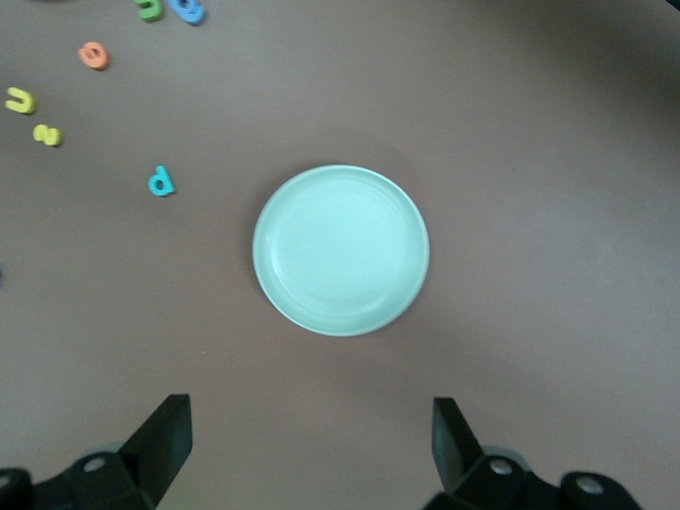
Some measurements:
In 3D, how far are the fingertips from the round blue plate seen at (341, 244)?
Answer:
roughly 33.0 centimetres
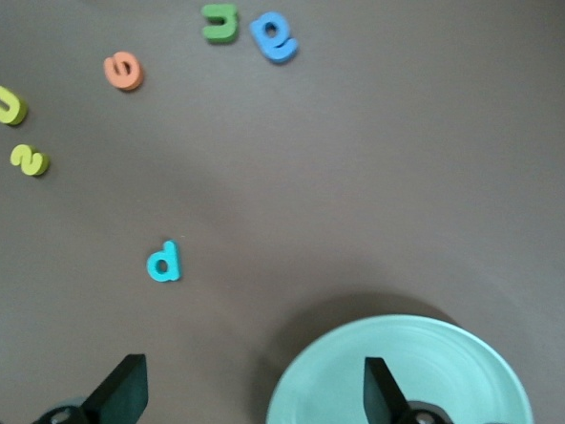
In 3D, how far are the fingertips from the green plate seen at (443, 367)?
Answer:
roughly 19.1 centimetres
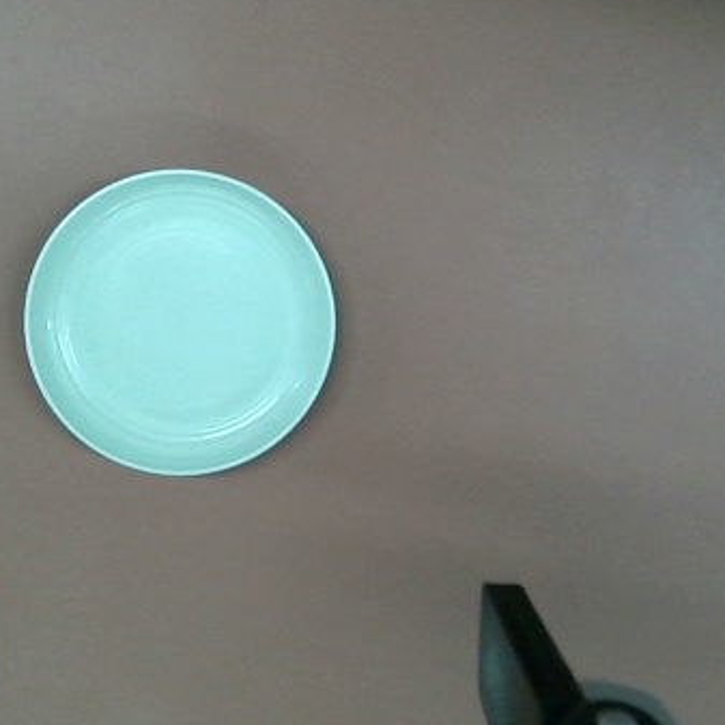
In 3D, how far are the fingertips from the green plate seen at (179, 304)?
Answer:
roughly 39.9 centimetres
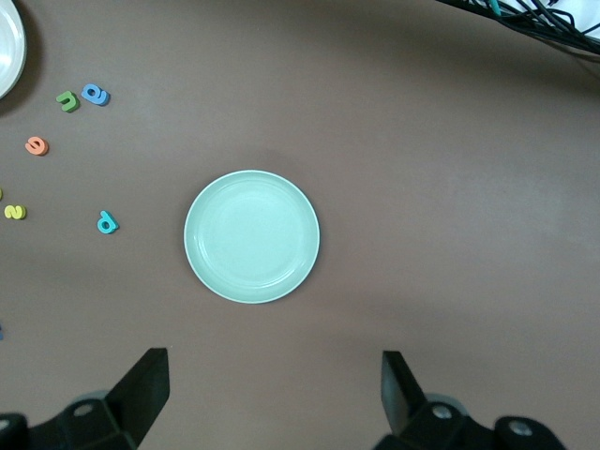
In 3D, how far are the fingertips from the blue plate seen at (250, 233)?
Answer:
roughly 39.9 centimetres
